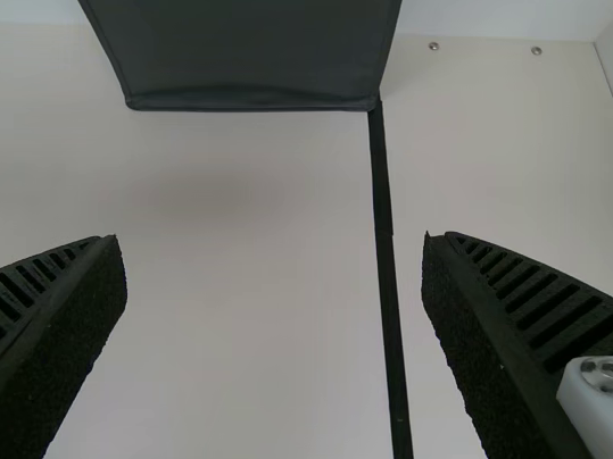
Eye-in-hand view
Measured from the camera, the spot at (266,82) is 48 centimetres away.
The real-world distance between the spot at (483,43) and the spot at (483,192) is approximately 23 centimetres.
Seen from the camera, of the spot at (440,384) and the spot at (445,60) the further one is the spot at (445,60).
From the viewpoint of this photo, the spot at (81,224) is 46 centimetres away.
